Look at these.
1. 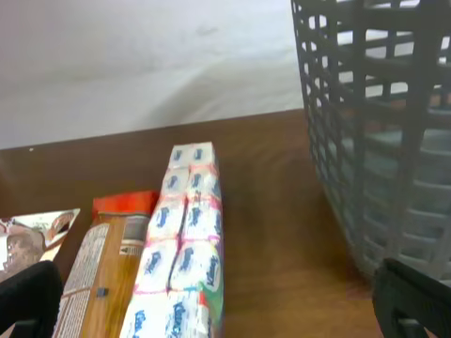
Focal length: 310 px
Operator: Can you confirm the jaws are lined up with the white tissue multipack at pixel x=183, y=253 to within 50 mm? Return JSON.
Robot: {"answer": false}
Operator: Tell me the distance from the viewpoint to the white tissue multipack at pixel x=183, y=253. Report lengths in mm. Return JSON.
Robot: {"answer_mm": 243}
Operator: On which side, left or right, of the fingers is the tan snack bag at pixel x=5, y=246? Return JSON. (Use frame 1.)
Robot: {"answer": "left"}
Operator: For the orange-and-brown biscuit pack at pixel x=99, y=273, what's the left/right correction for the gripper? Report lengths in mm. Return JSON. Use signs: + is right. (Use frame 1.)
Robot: {"right_mm": -117}
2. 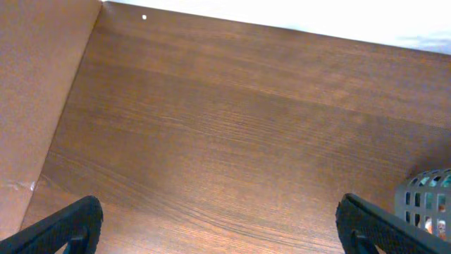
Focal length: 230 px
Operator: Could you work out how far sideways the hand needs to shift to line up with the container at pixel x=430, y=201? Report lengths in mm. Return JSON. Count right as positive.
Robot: {"right_mm": 288}
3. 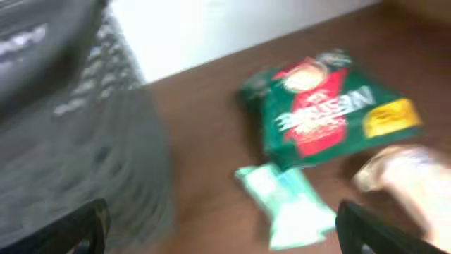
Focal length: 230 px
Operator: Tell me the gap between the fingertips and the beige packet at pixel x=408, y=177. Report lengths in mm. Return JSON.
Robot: {"answer_mm": 237}
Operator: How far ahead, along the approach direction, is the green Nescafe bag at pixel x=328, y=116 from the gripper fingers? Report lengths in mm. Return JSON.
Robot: {"answer_mm": 218}
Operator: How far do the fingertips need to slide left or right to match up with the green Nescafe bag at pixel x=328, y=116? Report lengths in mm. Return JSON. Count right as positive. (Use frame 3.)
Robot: {"right_mm": 141}
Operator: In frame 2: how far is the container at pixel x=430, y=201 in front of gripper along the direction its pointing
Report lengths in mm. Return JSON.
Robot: {"answer_mm": 171}
